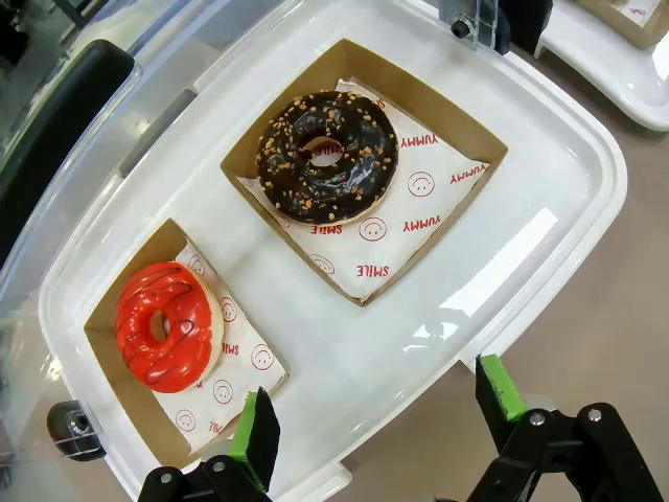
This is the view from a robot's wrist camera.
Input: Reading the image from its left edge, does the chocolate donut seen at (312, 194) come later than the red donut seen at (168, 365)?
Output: yes
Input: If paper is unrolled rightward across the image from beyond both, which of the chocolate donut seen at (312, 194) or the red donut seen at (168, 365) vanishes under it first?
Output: the red donut
